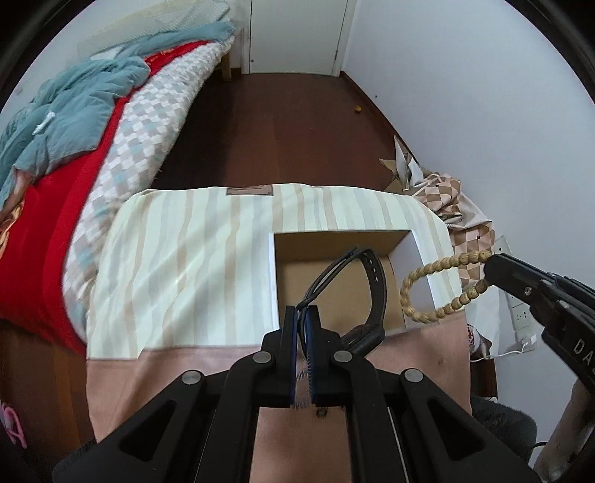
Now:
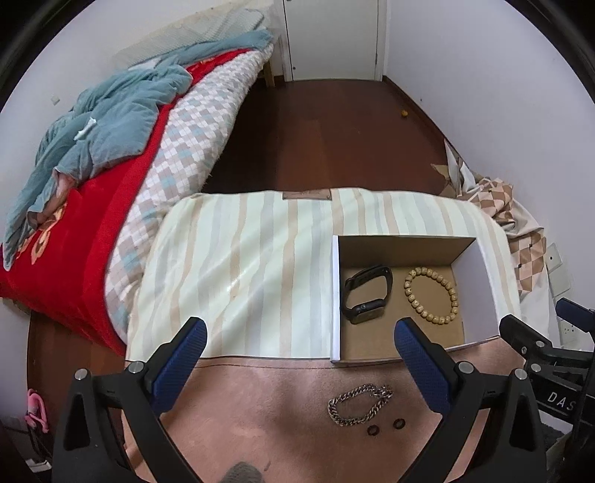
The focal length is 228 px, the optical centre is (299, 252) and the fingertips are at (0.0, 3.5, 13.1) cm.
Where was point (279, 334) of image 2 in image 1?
[224, 323]
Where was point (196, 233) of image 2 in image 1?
[146, 229]
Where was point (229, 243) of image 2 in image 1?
[176, 238]
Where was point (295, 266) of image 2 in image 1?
[237, 258]
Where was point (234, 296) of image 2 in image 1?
[181, 289]
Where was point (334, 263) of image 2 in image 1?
[270, 258]
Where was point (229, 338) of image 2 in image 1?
[179, 329]
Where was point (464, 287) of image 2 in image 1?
[401, 276]
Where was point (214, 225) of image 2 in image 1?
[162, 221]
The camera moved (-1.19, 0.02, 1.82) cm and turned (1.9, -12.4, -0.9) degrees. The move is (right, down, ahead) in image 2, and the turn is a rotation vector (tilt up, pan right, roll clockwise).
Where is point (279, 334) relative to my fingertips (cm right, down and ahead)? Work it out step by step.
In image 1: (224, 323)
Lens distortion: small
With the camera's turn undone = (224, 323) rotated by (-1.9, 12.4, 0.9) degrees = (274, 327)
Parallax in y = 327 - 334 = -7 px, too small to triangulate
Depth: about 24.1 cm
Right of the camera: about -2.2 cm
Down from the camera: about 9.1 cm
Offset = (right, down, depth) - fingertips = (-2.2, 9.1, 24.1) - (0.0, 3.5, 13.1) = (-2.2, 5.6, 11.0) cm
Would closing now pinch that exact spot? no
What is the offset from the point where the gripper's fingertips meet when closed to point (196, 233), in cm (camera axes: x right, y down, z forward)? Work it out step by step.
In image 1: (146, 229)
Lens distortion: too large to triangulate
Depth: about 31.5 cm
Right of the camera: about -15.3 cm
Down from the camera: about -2.7 cm
Offset = (right, down, depth) - fingertips = (-15.3, -2.7, 31.5) - (0.0, 3.5, 13.1) = (-15.3, -6.2, 18.4) cm
Would closing now pinch that exact spot? no
